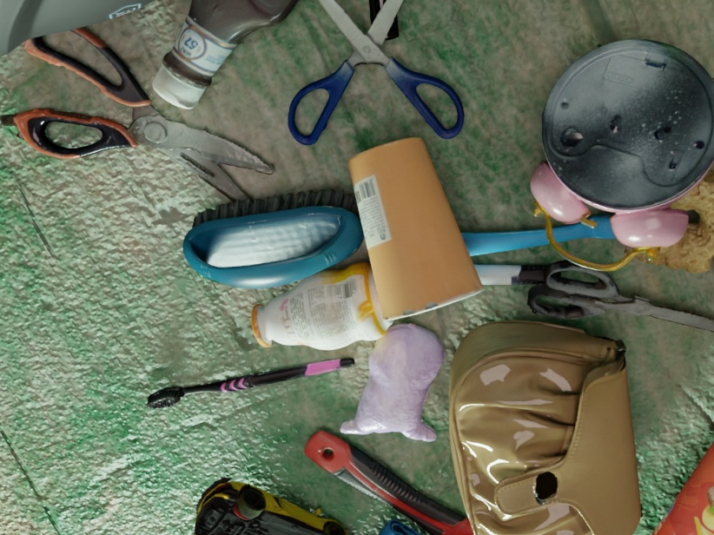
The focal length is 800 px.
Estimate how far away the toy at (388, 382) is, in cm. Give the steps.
Edge pixels: (409, 322), (409, 438)
Actual size across the line of sight ~ 9.6 cm
Apparent size = 438 - 322 = 116 px
Distance = focal length * actual size / apparent size = 800 * 9.6 / 116 = 66.2 cm
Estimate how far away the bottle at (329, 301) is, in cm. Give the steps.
Edge pixels: (252, 331), (378, 299)
Actual size across the line of sight ~ 10.3 cm
Apparent size = sqrt((378 - 252)**2 + (331 - 299)**2) = 130 px
Distance = focal length * actual size / apparent size = 800 * 10.3 / 130 = 63.4 cm
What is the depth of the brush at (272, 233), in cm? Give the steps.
Edge pixels: (184, 256), (361, 227)
Actual size across the line of sight ~ 13.7 cm
Apparent size = sqrt((361 - 184)**2 + (256 - 227)**2) = 179 px
Distance = focal length * actual size / apparent size = 800 * 13.7 / 179 = 61.2 cm
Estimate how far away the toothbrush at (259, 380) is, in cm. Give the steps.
Edge pixels: (146, 401), (354, 359)
Actual size across the line of sight ~ 18.2 cm
Apparent size = sqrt((354 - 146)**2 + (401 - 359)**2) = 212 px
Distance = focal length * actual size / apparent size = 800 * 18.2 / 212 = 68.7 cm
